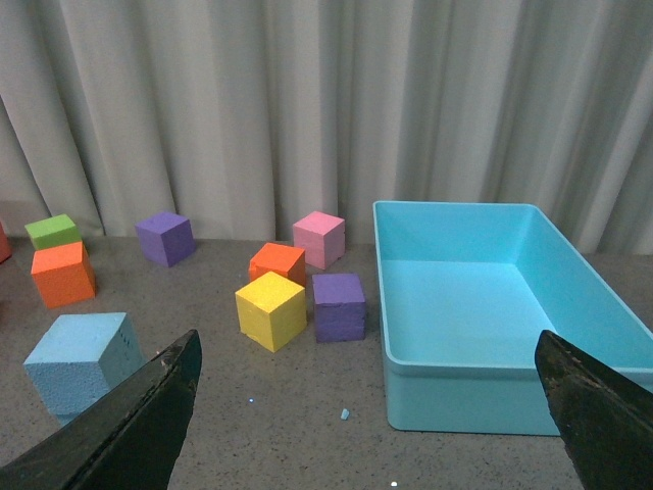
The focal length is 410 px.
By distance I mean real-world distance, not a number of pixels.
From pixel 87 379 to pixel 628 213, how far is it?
814mm

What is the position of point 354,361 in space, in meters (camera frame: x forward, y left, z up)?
(0.461, -0.031, -0.127)

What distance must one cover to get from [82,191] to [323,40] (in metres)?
0.463

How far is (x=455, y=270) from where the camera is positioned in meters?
0.623

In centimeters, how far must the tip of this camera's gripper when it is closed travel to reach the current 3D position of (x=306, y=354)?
38.7

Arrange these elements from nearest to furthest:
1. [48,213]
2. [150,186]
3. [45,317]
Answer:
1. [45,317]
2. [150,186]
3. [48,213]

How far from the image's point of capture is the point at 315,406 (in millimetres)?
410

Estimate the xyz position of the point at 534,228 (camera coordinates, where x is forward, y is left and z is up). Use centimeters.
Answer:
(59.0, -30.2, 3.2)

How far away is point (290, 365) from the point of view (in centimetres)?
45.8

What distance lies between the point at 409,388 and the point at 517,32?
495 mm

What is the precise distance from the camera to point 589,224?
0.685m

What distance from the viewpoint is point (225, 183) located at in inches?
25.87

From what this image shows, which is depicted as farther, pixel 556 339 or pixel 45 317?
pixel 45 317

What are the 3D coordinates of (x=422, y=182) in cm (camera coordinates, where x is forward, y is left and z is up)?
(70.2, -16.5, 11.7)

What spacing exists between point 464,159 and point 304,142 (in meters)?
0.260

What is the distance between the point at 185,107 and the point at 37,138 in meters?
0.228

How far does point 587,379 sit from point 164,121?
669mm

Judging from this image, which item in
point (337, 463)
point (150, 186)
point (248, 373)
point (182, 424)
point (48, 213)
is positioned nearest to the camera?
point (182, 424)

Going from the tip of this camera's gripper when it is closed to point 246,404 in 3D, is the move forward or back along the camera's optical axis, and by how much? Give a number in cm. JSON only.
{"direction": "forward", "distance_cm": 31.3}

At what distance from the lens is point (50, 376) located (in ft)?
1.047

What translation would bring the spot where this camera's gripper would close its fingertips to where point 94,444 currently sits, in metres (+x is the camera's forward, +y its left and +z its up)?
(-0.036, 0.045, -0.009)

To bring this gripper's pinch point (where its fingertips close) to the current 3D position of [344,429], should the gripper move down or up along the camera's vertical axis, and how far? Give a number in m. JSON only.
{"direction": "down", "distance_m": 0.150}

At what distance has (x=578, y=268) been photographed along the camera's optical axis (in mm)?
471

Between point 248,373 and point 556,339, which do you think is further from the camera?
point 248,373

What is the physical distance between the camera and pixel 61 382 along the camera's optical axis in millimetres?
323

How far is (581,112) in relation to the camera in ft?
1.931
